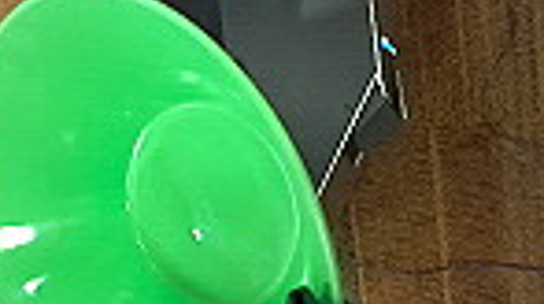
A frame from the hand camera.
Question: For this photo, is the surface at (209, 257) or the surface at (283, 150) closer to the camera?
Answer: surface at (283, 150)

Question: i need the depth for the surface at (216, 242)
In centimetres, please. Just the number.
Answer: 17.0

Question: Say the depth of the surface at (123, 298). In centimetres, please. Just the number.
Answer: 17.8

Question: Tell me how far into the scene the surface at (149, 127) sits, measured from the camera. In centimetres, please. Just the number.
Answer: 17.8

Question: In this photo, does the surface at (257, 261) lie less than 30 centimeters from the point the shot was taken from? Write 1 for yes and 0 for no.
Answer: 1

